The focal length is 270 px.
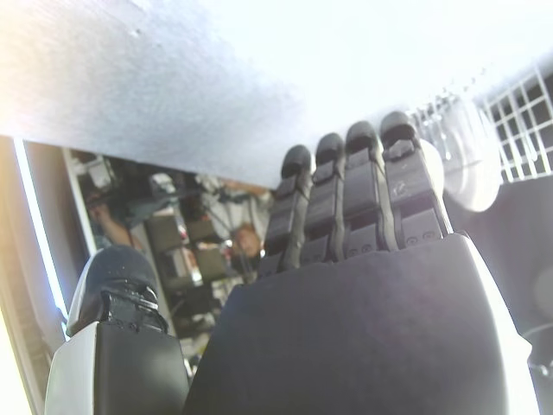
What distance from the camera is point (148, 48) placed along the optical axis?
0.17 m

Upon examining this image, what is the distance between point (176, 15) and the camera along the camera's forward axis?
0.491 ft

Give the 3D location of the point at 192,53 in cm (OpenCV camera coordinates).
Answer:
(-7.0, -10.8, 18.3)

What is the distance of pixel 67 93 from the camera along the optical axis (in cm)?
18.4

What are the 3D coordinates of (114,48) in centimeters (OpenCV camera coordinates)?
(-10.9, -9.8, 15.9)

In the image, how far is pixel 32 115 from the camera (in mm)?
194

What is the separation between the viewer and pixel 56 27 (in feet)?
0.43

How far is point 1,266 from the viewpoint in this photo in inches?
15.75

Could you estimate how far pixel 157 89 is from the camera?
0.21m

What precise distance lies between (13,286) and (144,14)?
50.1 cm

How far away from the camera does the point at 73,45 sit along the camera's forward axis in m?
0.15

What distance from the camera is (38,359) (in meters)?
0.40

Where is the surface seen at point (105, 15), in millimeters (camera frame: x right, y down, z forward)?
(-99, -102, 136)
